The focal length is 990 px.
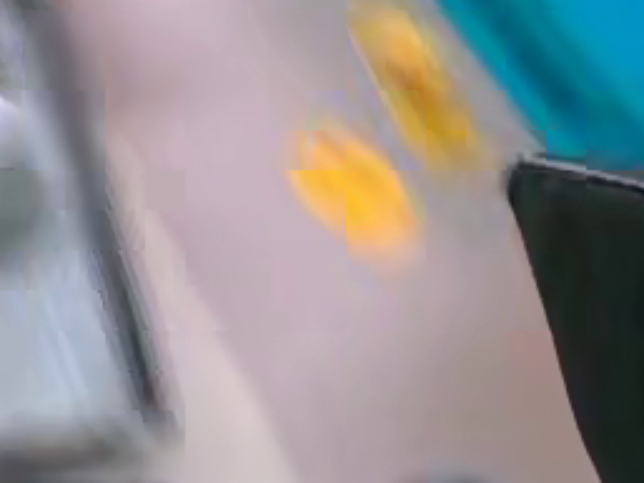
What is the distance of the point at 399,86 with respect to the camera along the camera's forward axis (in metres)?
0.389

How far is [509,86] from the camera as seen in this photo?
0.398 metres

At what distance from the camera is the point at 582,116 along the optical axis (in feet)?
1.221

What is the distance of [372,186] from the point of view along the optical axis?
1.143 feet

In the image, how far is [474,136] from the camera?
40.1 centimetres
